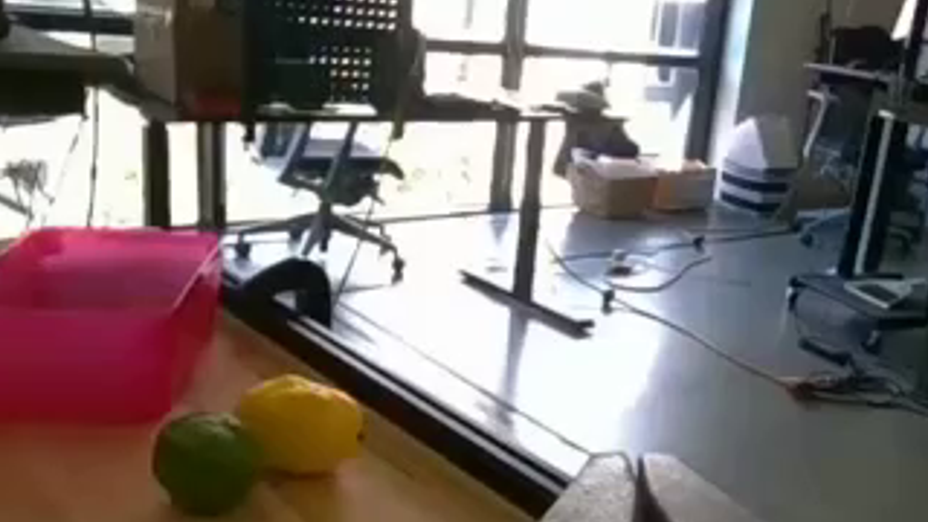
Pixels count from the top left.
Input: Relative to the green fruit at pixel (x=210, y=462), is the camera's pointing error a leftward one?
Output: No
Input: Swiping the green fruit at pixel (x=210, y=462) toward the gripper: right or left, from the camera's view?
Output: Right
